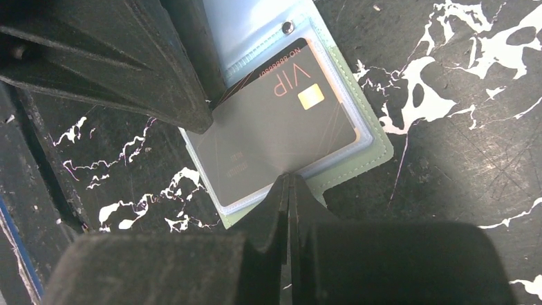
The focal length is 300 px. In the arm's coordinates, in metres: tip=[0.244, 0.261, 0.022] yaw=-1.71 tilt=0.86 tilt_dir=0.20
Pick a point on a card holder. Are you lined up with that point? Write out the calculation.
Card holder: at (261, 11)
Going straight down, the gripper lands at: (296, 177)
Error right in the image ≈ -0.015 m
Error up in the image ≈ 0.084 m
Image right, in the arm's axes = (cos(yaw), sin(yaw)) = (cos(-1.71), sin(-1.71)) = (-0.139, -0.990)
Image up, in the arm's axes = (-sin(yaw), cos(yaw)) = (0.990, -0.139)
Move = error right · image right + error up · image up = -0.015 · (-0.139, -0.990) + 0.084 · (0.990, -0.139) = (0.085, 0.003) m
Goal = tip + move = (0.244, 0.261) + (0.085, 0.003) = (0.329, 0.264) m
Distance to move = √(0.085² + 0.003²) = 0.085 m
Lined up (within 0.02 m)? 0.085 ≥ 0.02, so no
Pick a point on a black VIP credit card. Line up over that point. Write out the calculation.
Black VIP credit card: at (281, 125)
Going straight down, the gripper lands at: (296, 177)
Error right in the image ≈ -0.005 m
Error up in the image ≈ 0.028 m
Image right, in the arm's axes = (cos(yaw), sin(yaw)) = (cos(-1.71), sin(-1.71)) = (-0.139, -0.990)
Image up, in the arm's axes = (-sin(yaw), cos(yaw)) = (0.990, -0.139)
Move = error right · image right + error up · image up = -0.005 · (-0.139, -0.990) + 0.028 · (0.990, -0.139) = (0.028, 0.001) m
Goal = tip + move = (0.244, 0.261) + (0.028, 0.001) = (0.272, 0.262) m
Distance to move = √(0.028² + 0.001²) = 0.028 m
Lined up already (within 0.02 m)? 0.028 ≥ 0.02, so no
